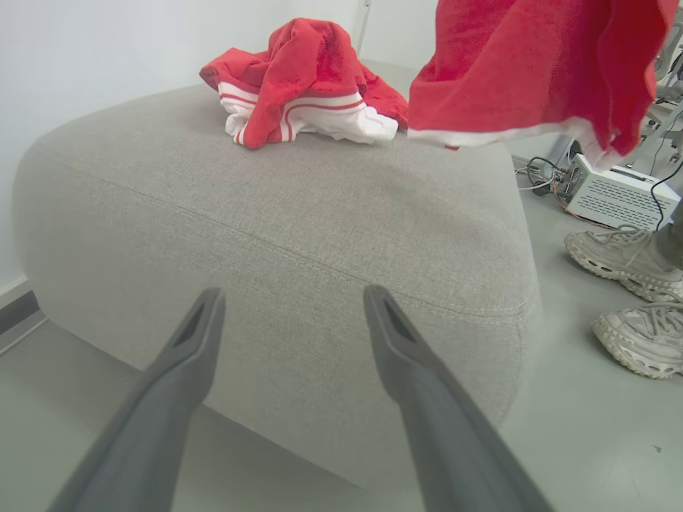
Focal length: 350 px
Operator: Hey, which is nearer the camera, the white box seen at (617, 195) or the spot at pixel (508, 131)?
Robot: The spot at pixel (508, 131).
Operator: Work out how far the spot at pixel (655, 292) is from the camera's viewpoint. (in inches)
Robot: 34.7 inches.
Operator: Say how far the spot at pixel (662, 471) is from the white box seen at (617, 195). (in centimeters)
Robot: 82.6 centimeters.
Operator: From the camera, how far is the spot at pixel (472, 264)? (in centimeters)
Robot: 28.3 centimeters.
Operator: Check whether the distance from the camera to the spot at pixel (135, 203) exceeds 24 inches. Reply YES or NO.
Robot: NO.
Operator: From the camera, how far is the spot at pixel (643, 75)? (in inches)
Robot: 8.9 inches.
